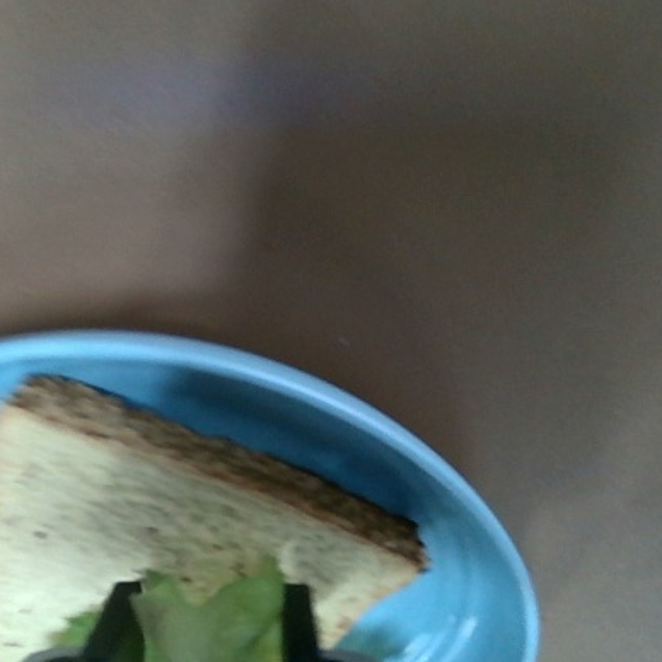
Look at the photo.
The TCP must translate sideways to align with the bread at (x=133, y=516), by 1.8 centimetres to the left.
